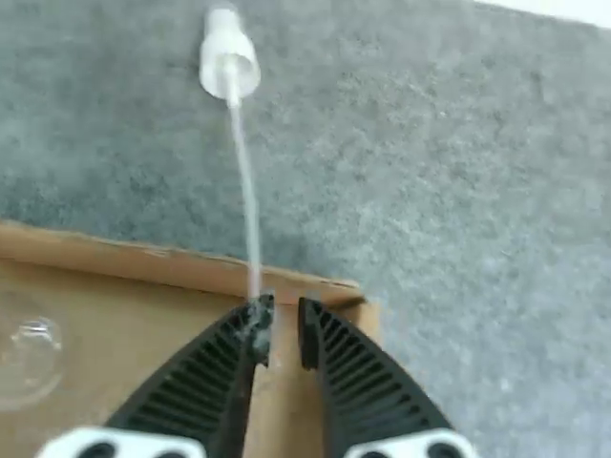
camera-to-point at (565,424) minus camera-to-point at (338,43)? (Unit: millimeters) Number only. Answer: -38
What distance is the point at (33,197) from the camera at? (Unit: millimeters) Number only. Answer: 178
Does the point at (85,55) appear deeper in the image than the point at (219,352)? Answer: Yes
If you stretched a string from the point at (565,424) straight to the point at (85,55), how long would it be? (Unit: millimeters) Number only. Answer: 253
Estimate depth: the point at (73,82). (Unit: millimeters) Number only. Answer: 191
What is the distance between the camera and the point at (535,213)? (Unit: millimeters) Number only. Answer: 185
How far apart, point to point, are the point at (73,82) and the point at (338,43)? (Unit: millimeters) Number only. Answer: 120
